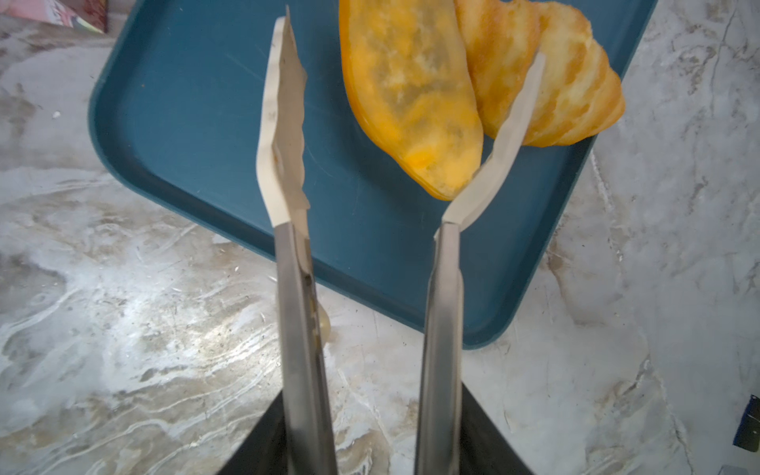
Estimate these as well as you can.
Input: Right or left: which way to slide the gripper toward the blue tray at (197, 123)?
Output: Left.
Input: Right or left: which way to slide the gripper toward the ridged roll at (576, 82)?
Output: Right.
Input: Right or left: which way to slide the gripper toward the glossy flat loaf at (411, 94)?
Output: Right.
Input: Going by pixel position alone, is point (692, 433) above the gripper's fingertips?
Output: No.
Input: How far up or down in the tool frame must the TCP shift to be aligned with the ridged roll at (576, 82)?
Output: 9.2 centimeters up.
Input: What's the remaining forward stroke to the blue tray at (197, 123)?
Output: 9.8 centimeters.
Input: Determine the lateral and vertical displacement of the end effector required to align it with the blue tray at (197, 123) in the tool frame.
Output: 9.6 centimeters to the left and 7.3 centimeters up.
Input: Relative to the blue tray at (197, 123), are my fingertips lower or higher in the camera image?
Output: Lower.
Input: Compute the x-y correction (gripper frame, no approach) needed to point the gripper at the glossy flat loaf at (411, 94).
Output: 1.9 centimeters to the right and 8.7 centimeters up.
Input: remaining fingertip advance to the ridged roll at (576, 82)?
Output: 9.9 centimeters.
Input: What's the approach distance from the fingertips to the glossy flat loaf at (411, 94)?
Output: 7.9 centimeters.
